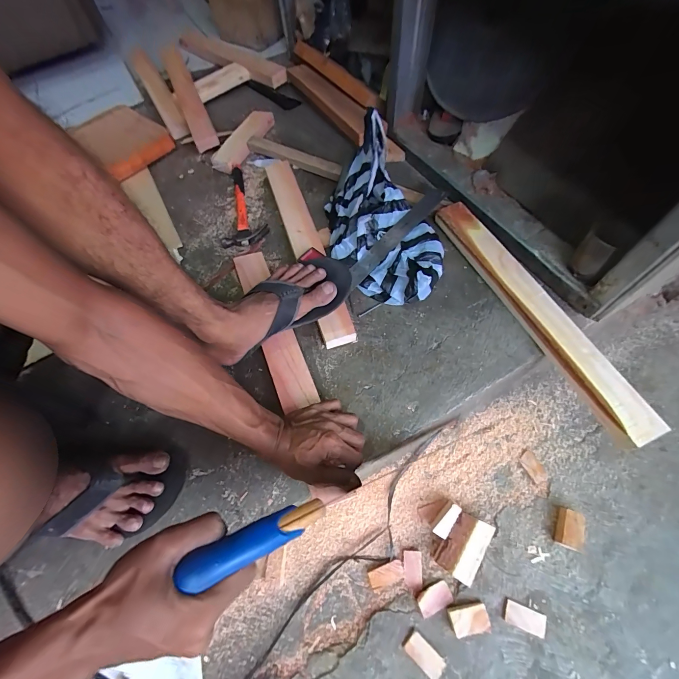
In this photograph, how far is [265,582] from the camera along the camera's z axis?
504 mm

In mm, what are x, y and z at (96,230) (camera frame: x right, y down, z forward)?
(-227, -102, 299)

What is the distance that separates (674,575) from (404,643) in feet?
1.407

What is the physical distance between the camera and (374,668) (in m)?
0.464

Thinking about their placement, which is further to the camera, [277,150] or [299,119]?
[299,119]

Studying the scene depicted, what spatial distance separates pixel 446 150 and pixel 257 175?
0.442 m

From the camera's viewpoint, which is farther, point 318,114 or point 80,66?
point 80,66

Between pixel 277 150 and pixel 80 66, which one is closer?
pixel 277 150

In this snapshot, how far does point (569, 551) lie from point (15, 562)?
0.808 m

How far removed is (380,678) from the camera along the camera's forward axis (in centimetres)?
45.9

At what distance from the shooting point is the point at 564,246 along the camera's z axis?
57.0cm

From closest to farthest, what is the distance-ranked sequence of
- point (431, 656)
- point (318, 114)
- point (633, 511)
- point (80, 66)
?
point (431, 656)
point (633, 511)
point (318, 114)
point (80, 66)

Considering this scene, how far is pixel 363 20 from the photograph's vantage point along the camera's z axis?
2.491 feet

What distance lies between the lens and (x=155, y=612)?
22.0 cm

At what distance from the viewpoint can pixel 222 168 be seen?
774mm

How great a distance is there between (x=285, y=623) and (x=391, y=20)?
111.1 centimetres

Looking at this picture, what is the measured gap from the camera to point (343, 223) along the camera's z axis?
24.28 inches

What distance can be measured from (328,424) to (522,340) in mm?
357

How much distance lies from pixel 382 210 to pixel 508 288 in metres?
0.273

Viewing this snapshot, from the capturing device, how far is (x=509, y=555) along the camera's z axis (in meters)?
0.517

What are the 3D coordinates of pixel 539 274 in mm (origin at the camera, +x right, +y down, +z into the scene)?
(357, -117, 573)

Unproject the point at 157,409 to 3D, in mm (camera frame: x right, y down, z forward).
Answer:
(-188, 72, 332)

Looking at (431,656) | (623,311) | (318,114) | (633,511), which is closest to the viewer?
(431,656)
